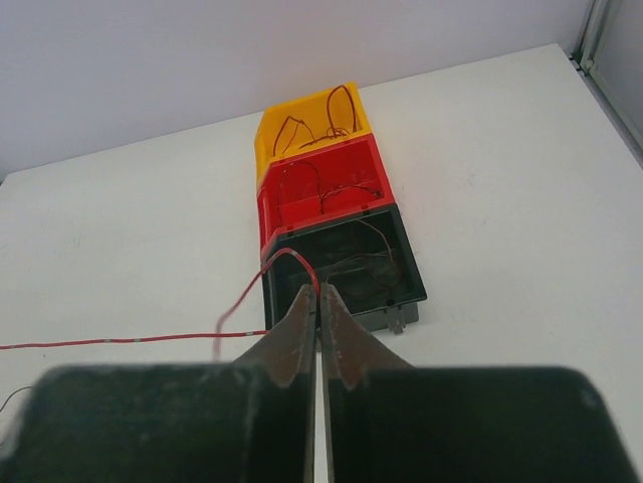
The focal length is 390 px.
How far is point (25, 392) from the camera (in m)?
0.516
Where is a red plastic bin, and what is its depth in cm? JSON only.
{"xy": [334, 181], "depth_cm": 54.3}
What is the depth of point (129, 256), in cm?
60.7
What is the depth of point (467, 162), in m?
0.538
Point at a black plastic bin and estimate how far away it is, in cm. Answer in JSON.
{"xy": [380, 289], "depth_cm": 46.1}
